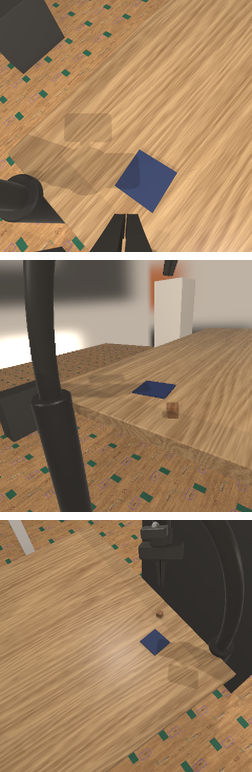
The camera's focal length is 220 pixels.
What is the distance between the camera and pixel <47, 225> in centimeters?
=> 126.4 cm
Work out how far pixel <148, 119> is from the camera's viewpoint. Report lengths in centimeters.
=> 46.0 cm
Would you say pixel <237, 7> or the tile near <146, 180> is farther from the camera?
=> pixel <237, 7>
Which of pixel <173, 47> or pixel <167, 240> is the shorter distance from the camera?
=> pixel <167, 240>
